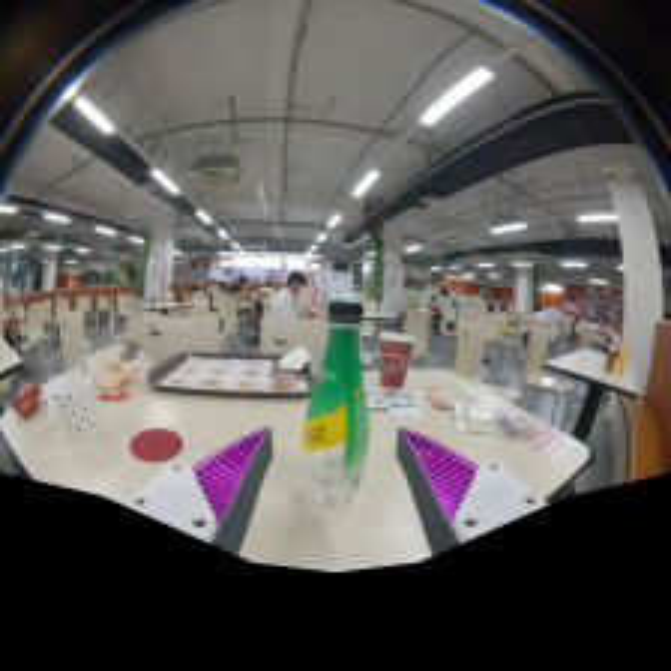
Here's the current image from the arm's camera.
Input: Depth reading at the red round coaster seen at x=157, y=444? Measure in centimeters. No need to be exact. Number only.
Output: 28
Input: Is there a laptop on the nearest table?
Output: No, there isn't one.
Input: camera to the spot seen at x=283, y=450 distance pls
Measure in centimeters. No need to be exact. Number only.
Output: 34
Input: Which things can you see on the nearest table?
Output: There is a green bottle with a yellow label, a dark tray with a paper liner, a dark red cup, a red round disc, crumpled wrappers and some papers.
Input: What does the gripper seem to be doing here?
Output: It seems to be reaching for or lining up with a bottle on a food court table.
